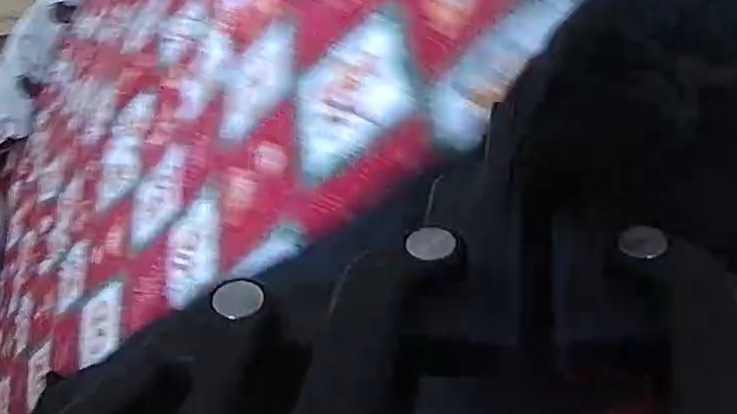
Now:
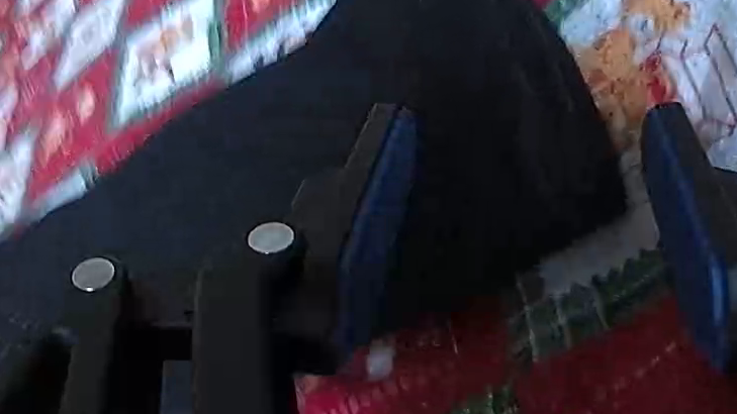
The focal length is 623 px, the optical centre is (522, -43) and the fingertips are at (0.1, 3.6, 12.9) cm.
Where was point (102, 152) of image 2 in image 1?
[306, 209]
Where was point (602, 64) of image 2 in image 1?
out of view
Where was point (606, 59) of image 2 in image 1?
out of view
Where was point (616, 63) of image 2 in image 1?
out of view
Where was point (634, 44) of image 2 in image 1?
out of view
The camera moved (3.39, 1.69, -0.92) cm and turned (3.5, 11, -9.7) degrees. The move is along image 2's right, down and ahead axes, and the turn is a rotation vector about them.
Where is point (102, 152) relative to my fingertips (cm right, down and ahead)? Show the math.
In image 1: (306, 209)
Lens distortion: too large to triangulate
Depth by eye ≈ 26.3 cm
Right of the camera ≈ -22.2 cm
Down from the camera ≈ 10.4 cm
From the fingertips = (right, down, depth) − fingertips = (-22.2, 10.4, 26.3) − (0.1, 3.6, 12.9) = (-22.3, 6.8, 13.4) cm
Between the fingers? no
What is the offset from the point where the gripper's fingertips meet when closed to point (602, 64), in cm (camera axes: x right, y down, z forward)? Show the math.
In image 1: out of view, so can't triangulate
Depth by eye ≈ 15.2 cm
Right of the camera = (x − centre x) × depth ÷ focal length = (602 − 522) × 15.2 ÷ 623 = 2.0 cm
Down from the camera = (y − centre y) × depth ÷ focal length = (64 − (-43)) × 15.2 ÷ 623 = 2.6 cm
From the fingertips = (right, down, depth) − fingertips = (2.0, 2.6, 15.2) − (0.1, 3.6, 12.9) = (1.9, -1.0, 2.3) cm
Between the fingers? no
